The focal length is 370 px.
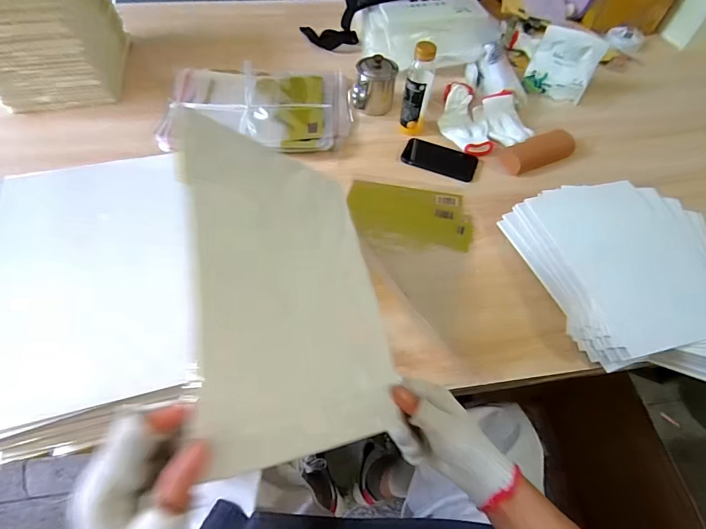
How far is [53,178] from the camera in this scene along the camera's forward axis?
0.42 m

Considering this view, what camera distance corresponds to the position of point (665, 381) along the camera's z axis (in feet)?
4.18

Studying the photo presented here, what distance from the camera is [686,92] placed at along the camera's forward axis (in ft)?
2.93

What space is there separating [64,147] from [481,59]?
3.084 ft

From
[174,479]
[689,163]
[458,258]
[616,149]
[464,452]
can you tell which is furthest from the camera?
[616,149]

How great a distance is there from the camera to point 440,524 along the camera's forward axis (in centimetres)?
50.6

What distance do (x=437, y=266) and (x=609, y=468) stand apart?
0.70 meters

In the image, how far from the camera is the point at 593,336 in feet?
1.73

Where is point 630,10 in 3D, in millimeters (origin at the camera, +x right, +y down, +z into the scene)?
(748, -684, 999)

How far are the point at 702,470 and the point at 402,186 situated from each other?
129.7 cm

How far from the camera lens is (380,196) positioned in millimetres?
706

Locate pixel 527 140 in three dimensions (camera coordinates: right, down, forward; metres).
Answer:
(0.356, -0.252, 0.756)

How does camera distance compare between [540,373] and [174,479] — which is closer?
[174,479]

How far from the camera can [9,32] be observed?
660 mm

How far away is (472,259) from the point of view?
2.075ft

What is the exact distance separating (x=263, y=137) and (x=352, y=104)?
0.21 metres

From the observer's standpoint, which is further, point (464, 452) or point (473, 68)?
point (473, 68)

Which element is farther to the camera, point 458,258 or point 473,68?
point 473,68

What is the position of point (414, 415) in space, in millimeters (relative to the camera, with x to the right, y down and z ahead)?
(61, 148, 364)

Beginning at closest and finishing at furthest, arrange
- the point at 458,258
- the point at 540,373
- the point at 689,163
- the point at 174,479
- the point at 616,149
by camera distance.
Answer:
the point at 174,479 < the point at 540,373 < the point at 458,258 < the point at 689,163 < the point at 616,149

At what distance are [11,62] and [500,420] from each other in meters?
1.10

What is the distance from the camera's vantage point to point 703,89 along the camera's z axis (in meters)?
0.86

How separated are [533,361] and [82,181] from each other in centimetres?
63.1
